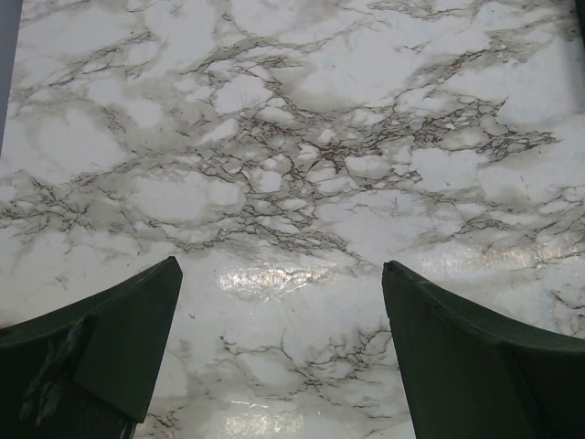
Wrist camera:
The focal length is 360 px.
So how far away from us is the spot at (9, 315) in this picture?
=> About 0.339 m.
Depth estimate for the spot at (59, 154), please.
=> About 0.370 m.
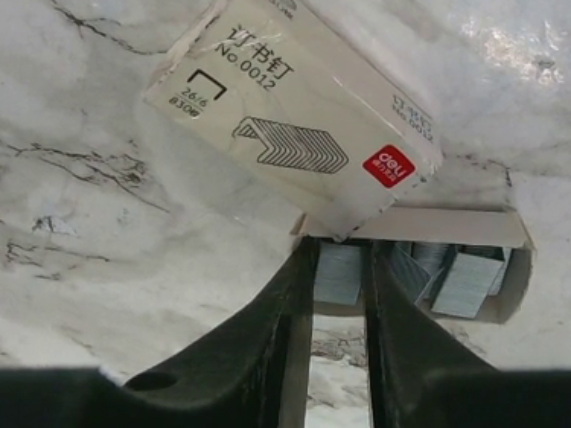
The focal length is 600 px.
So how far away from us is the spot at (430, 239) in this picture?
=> About 0.139 m.
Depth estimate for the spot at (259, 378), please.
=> About 0.078 m.
